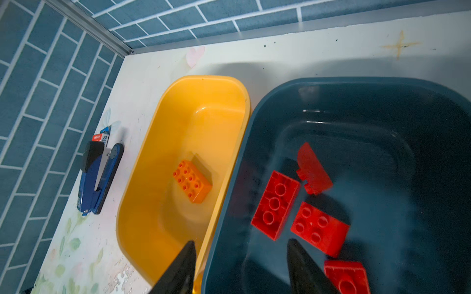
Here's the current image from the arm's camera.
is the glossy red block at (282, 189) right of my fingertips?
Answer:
yes
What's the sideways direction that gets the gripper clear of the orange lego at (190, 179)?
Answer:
right
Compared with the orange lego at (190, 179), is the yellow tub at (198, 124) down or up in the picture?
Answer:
up
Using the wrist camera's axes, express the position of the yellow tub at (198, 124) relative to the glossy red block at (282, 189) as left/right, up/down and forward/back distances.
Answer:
left: 4.7in / up: 3.4in / forward: 4.3in
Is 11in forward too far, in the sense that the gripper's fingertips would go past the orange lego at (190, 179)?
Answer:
yes
